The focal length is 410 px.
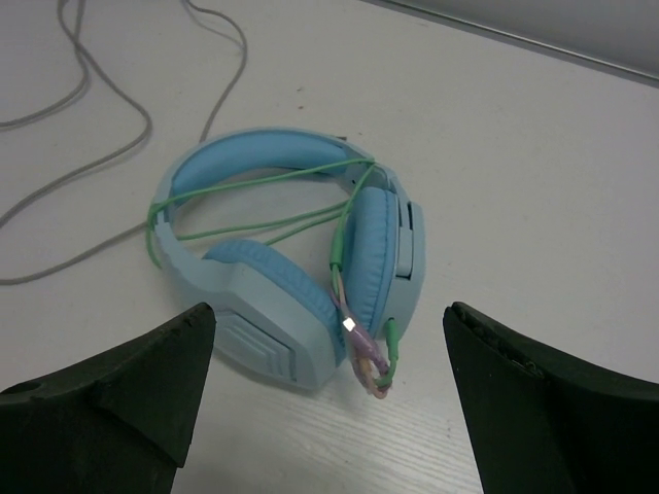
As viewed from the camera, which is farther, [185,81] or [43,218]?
[185,81]

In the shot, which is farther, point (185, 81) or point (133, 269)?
point (185, 81)

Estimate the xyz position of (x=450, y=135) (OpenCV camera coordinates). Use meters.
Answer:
(0.120, -0.118, 0.417)

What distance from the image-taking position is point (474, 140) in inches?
16.35

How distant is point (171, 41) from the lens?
458mm

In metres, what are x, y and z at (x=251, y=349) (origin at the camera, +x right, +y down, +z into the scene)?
(-0.049, 0.059, 0.241)

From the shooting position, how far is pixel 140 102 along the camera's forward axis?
1.356 feet

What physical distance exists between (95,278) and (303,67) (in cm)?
30.4

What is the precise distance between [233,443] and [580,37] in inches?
23.86

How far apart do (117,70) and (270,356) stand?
375 millimetres

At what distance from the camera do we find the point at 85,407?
2.78 inches

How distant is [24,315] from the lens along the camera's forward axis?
30.6 centimetres

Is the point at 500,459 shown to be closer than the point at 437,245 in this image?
Yes

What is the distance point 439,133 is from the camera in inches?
16.42

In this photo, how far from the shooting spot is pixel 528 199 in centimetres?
38.6

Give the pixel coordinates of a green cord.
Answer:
[337, 247]

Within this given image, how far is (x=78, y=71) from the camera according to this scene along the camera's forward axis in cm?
42.8

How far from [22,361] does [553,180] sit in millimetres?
480
